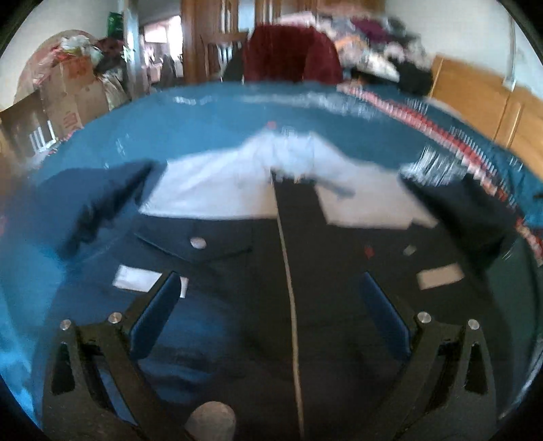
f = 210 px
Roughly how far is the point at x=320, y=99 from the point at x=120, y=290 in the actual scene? The estimated distance from the point at x=120, y=290 to the point at x=320, y=99 is 33.9 inches.
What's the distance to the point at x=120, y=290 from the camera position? From the lens, the point at x=120, y=290 is about 5.8 inches away.
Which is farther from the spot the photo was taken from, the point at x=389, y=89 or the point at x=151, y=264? For the point at x=389, y=89 versus the point at x=151, y=264, the deeper object is the point at x=389, y=89.
